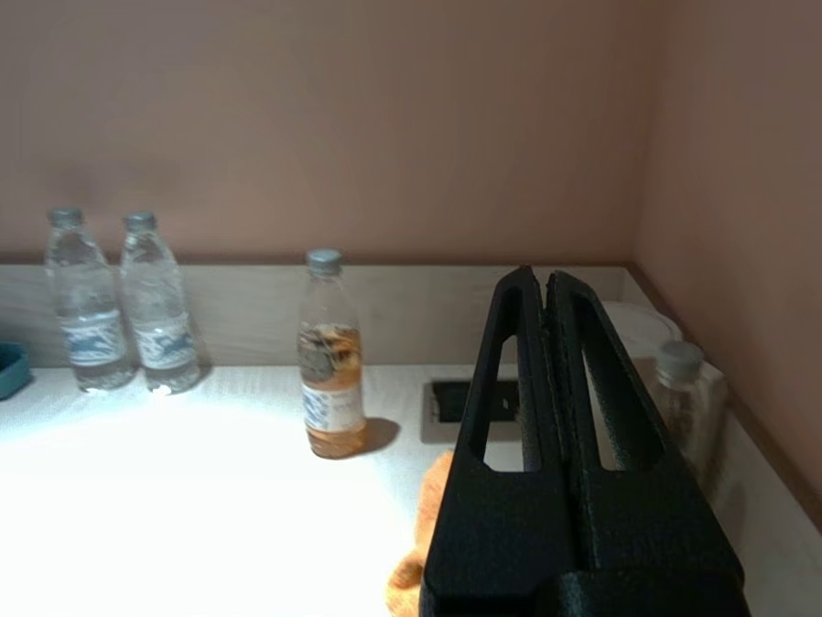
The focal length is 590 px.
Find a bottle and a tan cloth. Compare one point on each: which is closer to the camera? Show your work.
Bottle: pixel (81, 284), depth ≈ 69.9 cm
Tan cloth: pixel (403, 589), depth ≈ 44.9 cm
Comparison: 44.9 < 69.9
Answer: tan cloth
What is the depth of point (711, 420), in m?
0.498
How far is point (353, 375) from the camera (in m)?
0.625
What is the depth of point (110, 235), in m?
0.752
